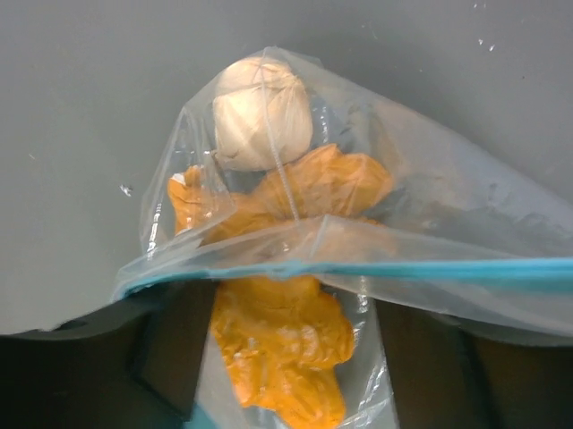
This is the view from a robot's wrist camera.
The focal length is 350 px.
Does the spot at pixel column 149, row 345 appear deeper in the image than the spot at pixel column 385, row 58? (yes/no)
no
Does the spot at pixel column 553, row 216 appear deeper in the image than the spot at pixel column 459, row 335? (yes/no)
yes
Does the spot at pixel column 54, row 217 appear deeper in the image than the spot at pixel column 273, row 218? (yes/no)
yes
Please report the distance between the lens and the spot at pixel column 117, row 27. Round it.
Along the camera's viewing axis, the spot at pixel column 117, row 27 is 17 centimetres out.
